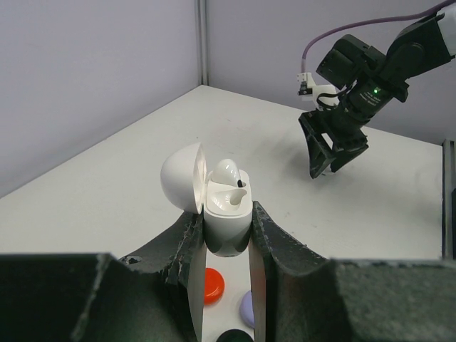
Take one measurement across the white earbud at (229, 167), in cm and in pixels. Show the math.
Actual span ≈ 1.3 cm
Edge pixels: (226, 184), (231, 159)
Apparent span = sqrt((231 - 226)^2 + (184 - 159)^2) = 25 px
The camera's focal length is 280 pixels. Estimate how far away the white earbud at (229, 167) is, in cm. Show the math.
Distance = focal length * actual span / apparent span = 280 * 1.3 / 25 = 14.6 cm
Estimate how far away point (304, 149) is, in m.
0.640
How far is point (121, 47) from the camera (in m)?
0.648
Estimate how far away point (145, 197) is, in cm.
51.4
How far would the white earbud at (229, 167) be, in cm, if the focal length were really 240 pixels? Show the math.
Distance = focal length * actual span / apparent span = 240 * 1.3 / 25 = 12.5 cm
